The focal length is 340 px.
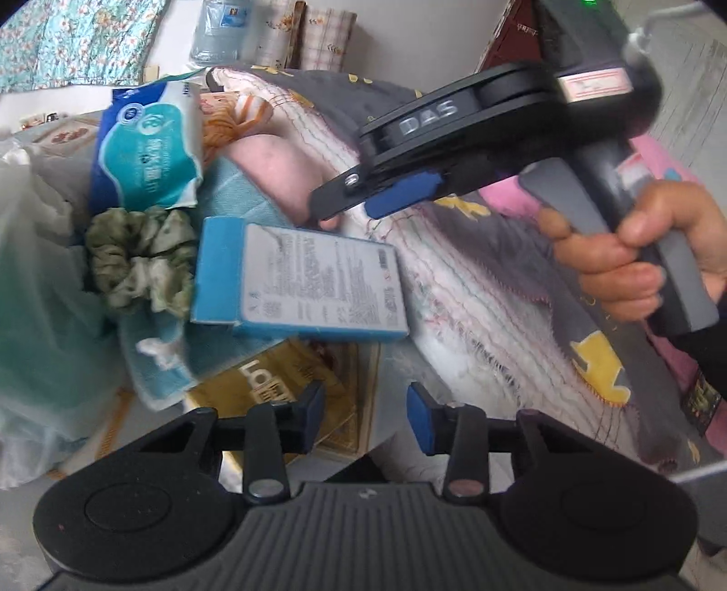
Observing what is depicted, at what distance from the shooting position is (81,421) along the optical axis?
0.128 m

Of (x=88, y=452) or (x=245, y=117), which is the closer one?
(x=88, y=452)

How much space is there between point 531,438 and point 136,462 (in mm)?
99

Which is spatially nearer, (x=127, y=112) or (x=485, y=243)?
(x=127, y=112)

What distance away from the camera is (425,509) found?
56 mm

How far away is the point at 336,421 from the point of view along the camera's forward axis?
188mm

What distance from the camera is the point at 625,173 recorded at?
0.412 feet

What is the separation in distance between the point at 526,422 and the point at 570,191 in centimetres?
13.3

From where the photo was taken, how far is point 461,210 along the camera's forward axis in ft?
1.194

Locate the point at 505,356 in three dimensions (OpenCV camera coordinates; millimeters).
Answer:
(98, 30, 225)

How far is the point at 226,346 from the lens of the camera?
0.609ft

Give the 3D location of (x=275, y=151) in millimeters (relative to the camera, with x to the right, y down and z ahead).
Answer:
(-72, -129, 243)

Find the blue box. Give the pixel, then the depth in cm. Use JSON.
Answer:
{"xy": [314, 282], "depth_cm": 21.8}

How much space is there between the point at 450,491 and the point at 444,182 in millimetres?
203

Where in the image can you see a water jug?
(218, 32)

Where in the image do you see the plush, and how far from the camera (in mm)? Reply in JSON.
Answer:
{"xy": [277, 167], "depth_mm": 242}

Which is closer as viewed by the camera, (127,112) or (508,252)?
(127,112)

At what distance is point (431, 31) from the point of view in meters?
1.605

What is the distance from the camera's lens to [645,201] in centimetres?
11.2

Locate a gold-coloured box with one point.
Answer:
[282, 390]

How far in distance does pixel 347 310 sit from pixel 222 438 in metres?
0.137
